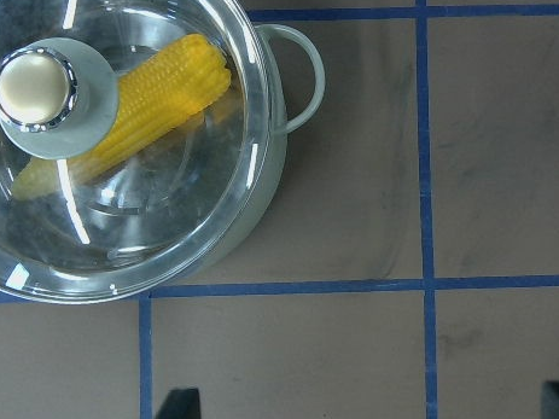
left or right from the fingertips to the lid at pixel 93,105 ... Left
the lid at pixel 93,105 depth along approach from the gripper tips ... 6.3 in
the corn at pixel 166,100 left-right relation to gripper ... Left
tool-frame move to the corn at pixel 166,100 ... 4.9 in left, 3.9 in up, 9.5 in forward
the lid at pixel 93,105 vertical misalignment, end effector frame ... 3.6 in up
